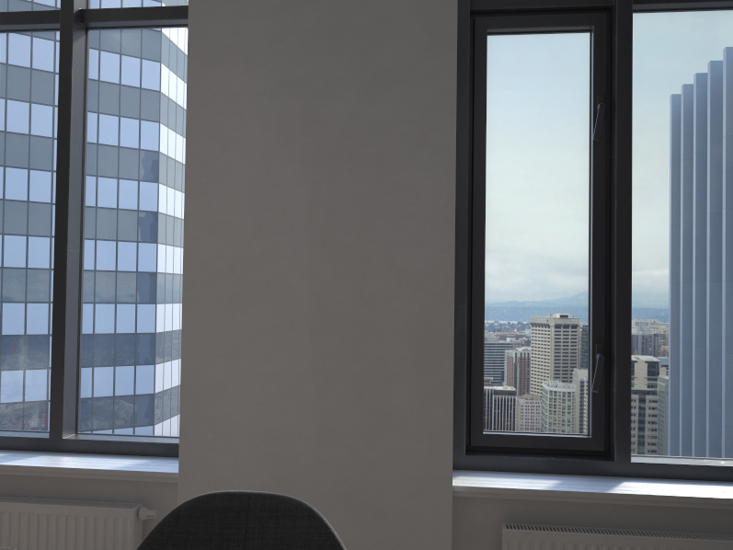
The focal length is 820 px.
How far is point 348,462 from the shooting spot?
2.93 m

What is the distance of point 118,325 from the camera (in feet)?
11.5

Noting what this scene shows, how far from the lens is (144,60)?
3.53 metres

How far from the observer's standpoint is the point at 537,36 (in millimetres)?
3378

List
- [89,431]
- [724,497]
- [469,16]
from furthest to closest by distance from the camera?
[89,431] > [469,16] > [724,497]

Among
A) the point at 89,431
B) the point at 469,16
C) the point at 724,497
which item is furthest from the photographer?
the point at 89,431

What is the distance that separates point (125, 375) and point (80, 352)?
0.23m

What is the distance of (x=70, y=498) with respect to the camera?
3.17 metres

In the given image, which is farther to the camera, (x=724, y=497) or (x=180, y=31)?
(x=180, y=31)

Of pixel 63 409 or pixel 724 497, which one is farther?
pixel 63 409

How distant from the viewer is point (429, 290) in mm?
2921

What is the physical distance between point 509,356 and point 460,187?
716 mm

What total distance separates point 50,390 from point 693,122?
2.92m

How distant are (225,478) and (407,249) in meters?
1.07

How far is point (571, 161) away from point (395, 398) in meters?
1.24

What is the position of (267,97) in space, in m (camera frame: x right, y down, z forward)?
(-0.37, -0.66, 3.00)

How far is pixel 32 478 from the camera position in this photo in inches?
125

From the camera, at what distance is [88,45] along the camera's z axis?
11.7ft

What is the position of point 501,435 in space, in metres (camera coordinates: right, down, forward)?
(0.54, 0.64, 3.29)

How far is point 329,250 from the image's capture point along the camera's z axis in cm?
296

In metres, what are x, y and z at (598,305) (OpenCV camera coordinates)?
(0.92, 0.12, 3.28)

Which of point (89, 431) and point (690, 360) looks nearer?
point (690, 360)

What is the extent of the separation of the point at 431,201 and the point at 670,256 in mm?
1062
